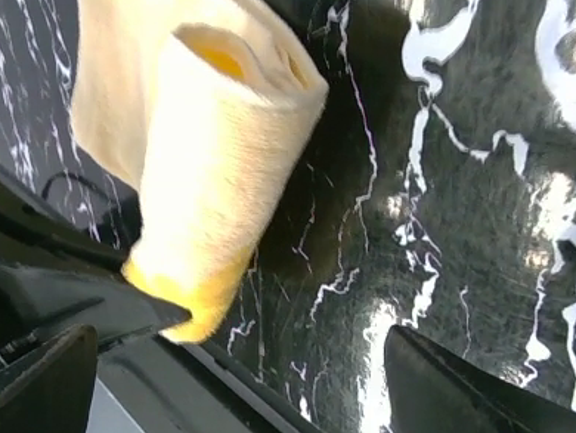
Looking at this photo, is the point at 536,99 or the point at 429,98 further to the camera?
the point at 429,98

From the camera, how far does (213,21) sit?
22.4 centimetres

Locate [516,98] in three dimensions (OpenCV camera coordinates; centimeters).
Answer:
(5.8, -3.0, 15.5)

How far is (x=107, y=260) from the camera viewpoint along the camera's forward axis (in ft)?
0.809

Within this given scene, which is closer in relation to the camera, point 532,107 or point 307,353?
point 532,107

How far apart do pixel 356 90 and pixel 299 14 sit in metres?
0.035

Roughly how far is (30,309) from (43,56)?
236 mm

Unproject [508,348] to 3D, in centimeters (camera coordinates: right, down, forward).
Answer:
(6.7, 4.0, 17.8)

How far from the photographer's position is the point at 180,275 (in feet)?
0.713

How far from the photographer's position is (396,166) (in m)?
0.192

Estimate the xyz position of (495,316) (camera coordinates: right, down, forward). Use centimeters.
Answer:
(6.3, 3.1, 17.9)

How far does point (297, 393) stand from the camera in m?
0.277

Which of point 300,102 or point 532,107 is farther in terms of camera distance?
point 300,102

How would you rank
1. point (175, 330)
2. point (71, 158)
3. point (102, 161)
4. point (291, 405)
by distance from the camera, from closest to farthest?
point (175, 330), point (291, 405), point (102, 161), point (71, 158)

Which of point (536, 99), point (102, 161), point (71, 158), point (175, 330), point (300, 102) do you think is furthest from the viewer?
point (71, 158)

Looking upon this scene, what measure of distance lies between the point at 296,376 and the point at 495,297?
0.125m

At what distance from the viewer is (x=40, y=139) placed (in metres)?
0.461

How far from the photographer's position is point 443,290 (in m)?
0.191

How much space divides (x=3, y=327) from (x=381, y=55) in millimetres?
183

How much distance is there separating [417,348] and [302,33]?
0.126m

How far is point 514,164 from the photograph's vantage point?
0.161 m

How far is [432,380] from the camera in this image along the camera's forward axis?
111mm

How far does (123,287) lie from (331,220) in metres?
0.087
